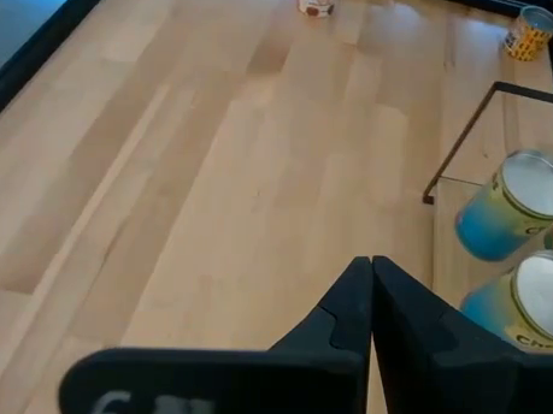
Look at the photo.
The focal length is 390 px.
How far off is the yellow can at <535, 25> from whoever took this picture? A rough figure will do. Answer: It's roughly 62 centimeters from the lens.
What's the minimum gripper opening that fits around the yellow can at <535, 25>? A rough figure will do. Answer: It's about 6 centimeters across.
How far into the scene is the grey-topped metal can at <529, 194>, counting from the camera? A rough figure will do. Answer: About 32 centimeters from the camera.
